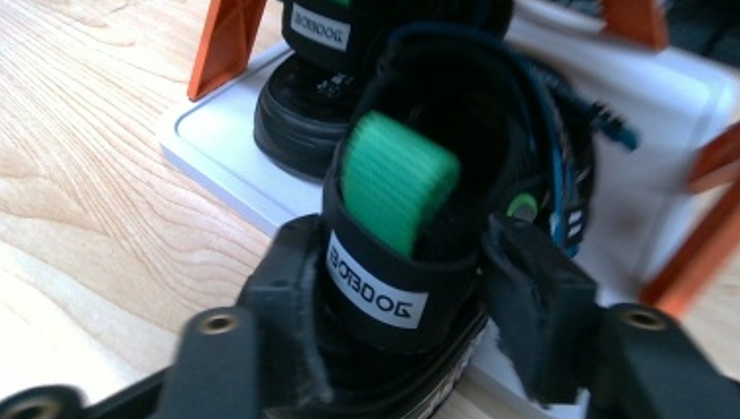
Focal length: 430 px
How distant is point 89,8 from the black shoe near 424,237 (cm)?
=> roughly 34.7 cm
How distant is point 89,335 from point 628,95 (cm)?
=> roughly 30.3 cm
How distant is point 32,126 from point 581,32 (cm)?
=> roughly 34.3 cm
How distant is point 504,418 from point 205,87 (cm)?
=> roughly 21.7 cm
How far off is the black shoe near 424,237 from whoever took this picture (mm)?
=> roughly 84 mm
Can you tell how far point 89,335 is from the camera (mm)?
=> roughly 164 mm
